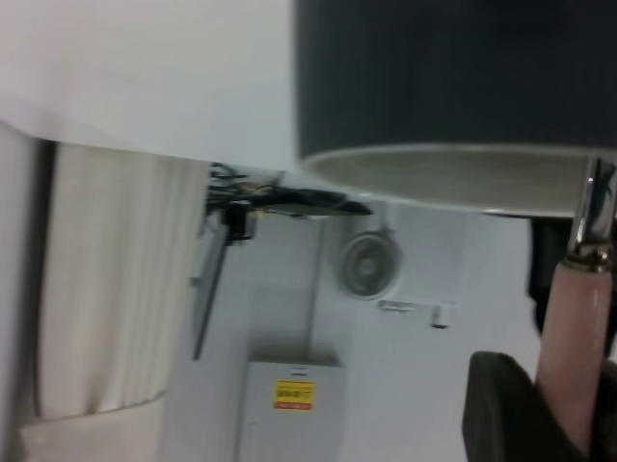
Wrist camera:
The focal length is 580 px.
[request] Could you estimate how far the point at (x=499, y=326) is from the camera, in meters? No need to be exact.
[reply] roughly 3.11 m
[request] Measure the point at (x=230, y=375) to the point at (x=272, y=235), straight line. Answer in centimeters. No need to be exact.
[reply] roughly 76 cm
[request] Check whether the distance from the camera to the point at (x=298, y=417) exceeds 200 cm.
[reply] yes
